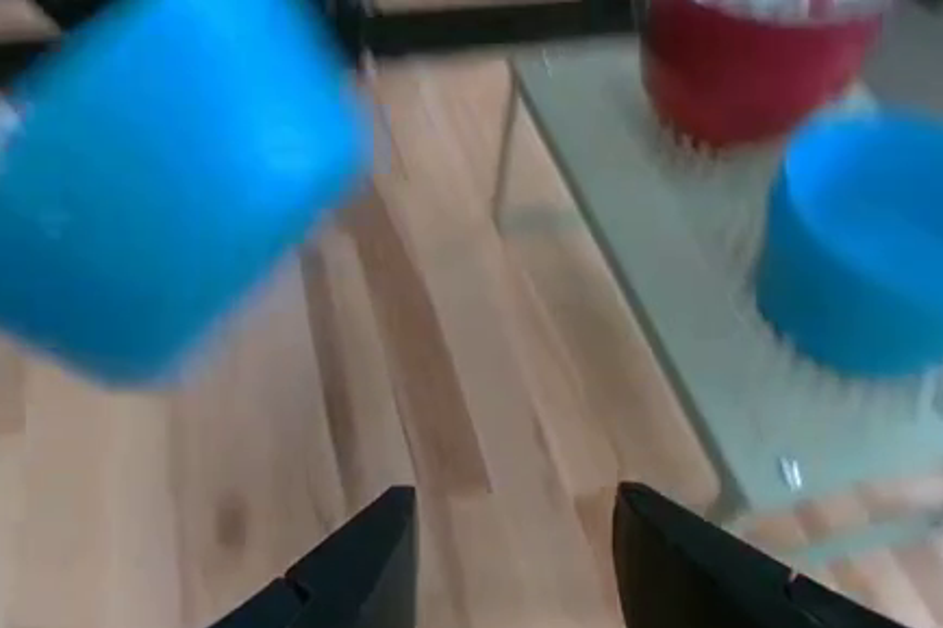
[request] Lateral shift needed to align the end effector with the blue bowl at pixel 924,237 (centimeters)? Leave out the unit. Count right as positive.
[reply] 21.8
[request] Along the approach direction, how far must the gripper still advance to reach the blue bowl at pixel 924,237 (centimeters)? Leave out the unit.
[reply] 24.9
